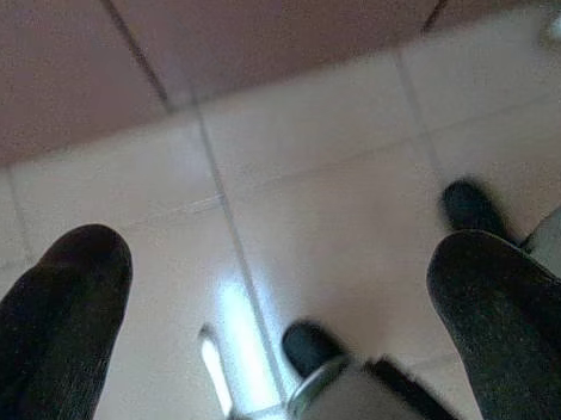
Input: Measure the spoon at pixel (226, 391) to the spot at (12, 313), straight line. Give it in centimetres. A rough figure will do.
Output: approx 62 cm
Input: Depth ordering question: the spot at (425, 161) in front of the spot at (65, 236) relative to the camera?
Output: no
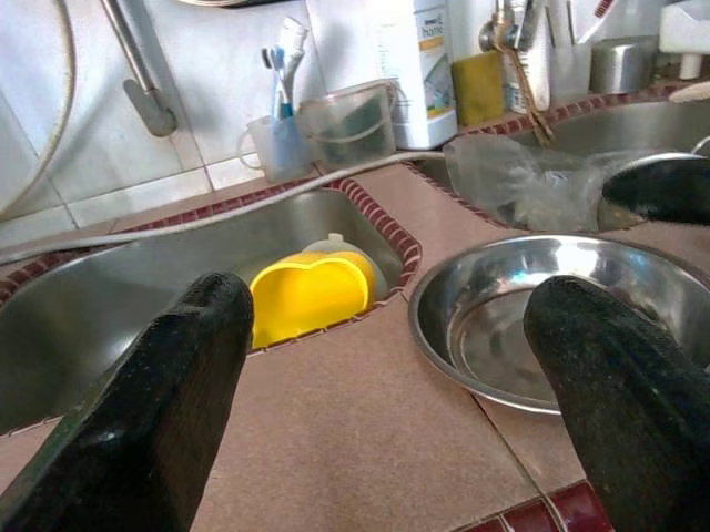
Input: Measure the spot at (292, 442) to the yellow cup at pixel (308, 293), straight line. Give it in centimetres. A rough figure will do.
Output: approx 16 cm
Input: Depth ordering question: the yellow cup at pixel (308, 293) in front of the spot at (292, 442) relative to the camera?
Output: no
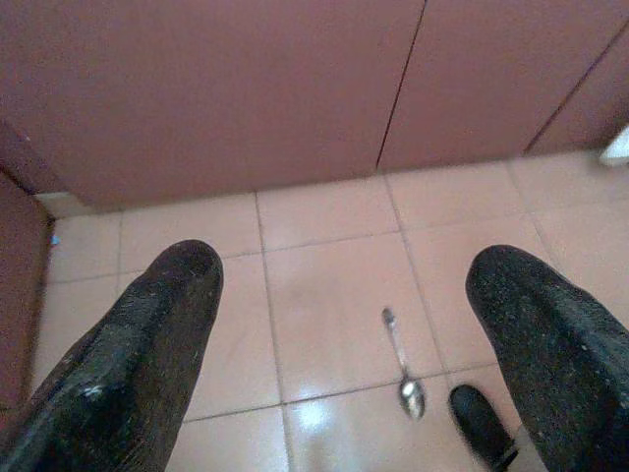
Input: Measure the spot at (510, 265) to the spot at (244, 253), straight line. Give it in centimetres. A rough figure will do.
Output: approx 75 cm
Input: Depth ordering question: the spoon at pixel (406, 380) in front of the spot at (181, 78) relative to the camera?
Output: no
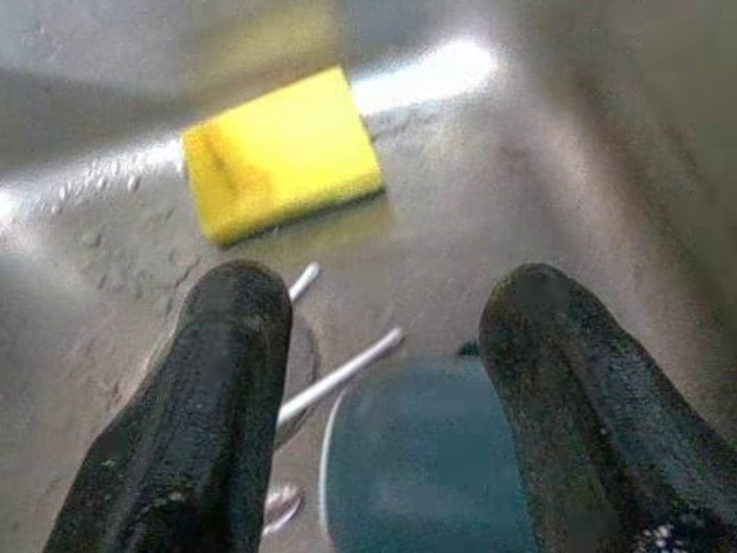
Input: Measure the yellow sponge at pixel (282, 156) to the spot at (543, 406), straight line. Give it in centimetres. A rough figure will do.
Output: approx 24 cm
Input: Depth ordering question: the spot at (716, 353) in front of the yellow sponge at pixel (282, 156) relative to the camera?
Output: yes
